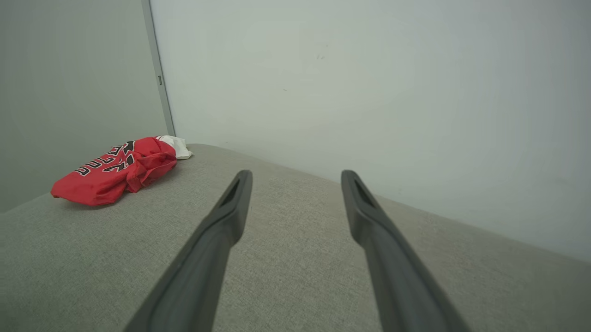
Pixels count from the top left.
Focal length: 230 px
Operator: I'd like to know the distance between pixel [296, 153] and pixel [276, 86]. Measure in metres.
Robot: 0.213m
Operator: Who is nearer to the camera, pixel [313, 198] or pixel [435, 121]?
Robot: pixel [313, 198]
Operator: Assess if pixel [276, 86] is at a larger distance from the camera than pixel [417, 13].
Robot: yes
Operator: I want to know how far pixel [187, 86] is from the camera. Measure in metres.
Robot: 0.886m
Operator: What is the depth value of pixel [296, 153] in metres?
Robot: 0.723m
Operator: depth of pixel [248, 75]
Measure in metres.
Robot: 0.714m
